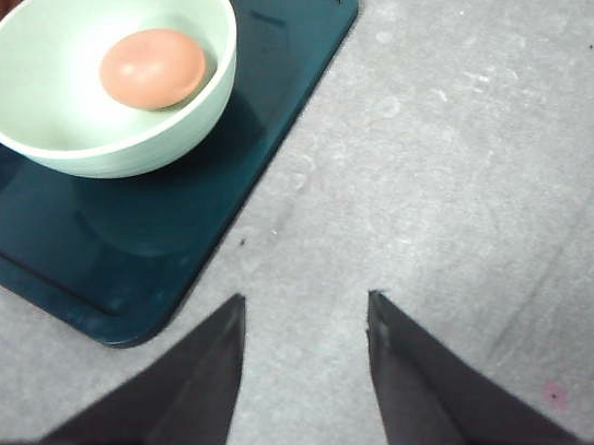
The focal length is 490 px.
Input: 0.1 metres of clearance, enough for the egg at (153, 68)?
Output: Yes.
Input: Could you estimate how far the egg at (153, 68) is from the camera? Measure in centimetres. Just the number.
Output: 25.8
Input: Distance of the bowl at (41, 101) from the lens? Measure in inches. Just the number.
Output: 10.5
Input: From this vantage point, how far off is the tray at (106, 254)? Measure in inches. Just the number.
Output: 10.0
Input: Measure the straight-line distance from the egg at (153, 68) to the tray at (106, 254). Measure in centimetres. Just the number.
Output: 9.9
